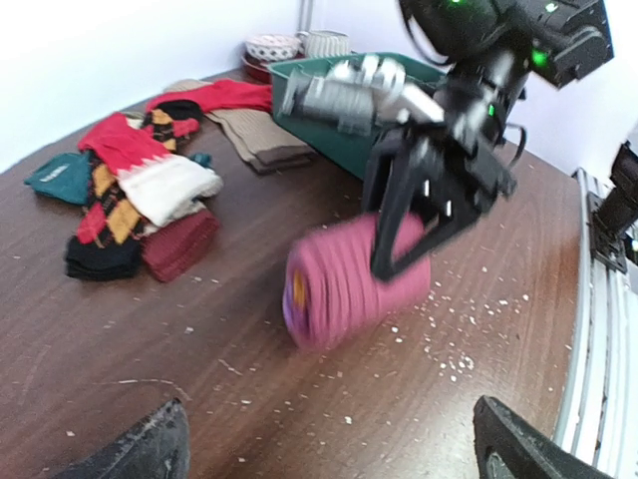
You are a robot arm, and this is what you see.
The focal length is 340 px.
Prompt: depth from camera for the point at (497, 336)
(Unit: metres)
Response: Somewhere near 0.262 m.

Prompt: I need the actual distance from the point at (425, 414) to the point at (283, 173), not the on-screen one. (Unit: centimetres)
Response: I'd say 28.7 cm.

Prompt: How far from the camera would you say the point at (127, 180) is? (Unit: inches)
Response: I'd say 11.1 in.

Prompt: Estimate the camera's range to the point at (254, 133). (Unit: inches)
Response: Roughly 16.0 in from the viewpoint.

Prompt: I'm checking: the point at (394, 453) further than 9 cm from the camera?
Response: yes

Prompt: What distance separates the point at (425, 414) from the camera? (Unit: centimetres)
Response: Approximately 21.0 cm.

